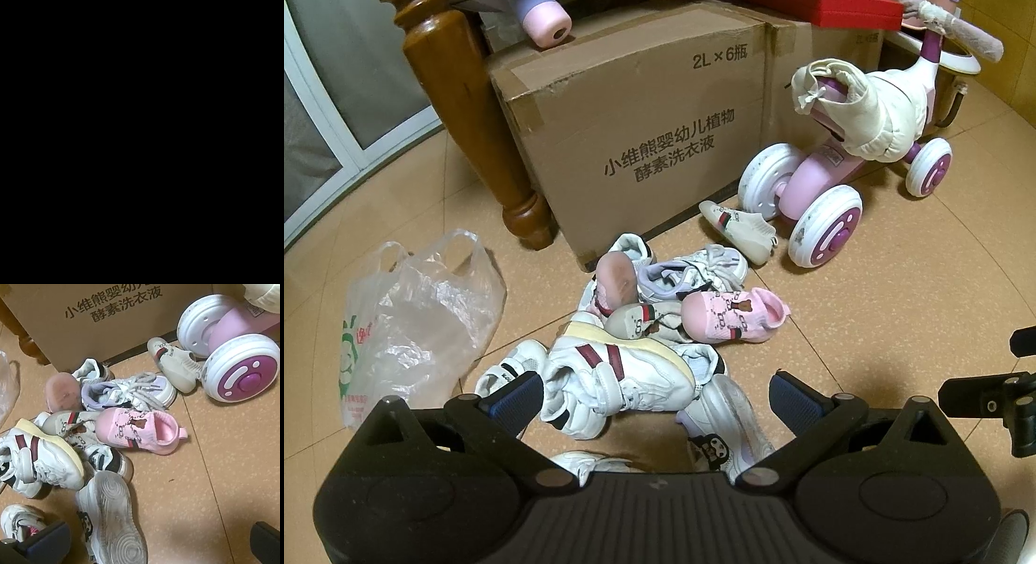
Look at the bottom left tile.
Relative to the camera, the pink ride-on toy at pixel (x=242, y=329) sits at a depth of 14.9 inches.
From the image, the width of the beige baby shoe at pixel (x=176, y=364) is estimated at 2.3 inches.
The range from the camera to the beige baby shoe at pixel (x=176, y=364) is 18.3 inches.
